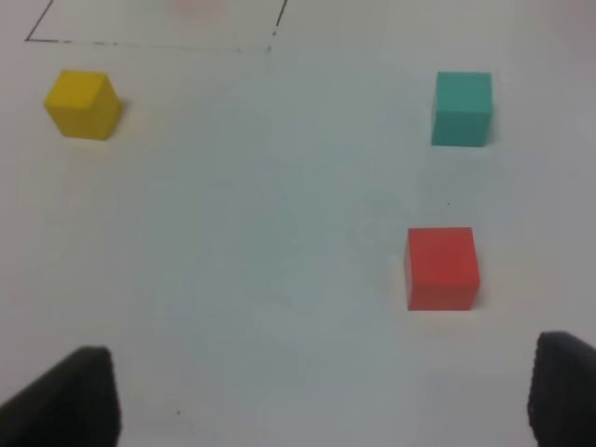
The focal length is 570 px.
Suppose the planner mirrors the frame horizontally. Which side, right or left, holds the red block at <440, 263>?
Left

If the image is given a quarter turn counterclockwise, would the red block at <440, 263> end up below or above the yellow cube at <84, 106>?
Above

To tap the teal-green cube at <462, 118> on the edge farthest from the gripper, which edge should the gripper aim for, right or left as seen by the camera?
Right

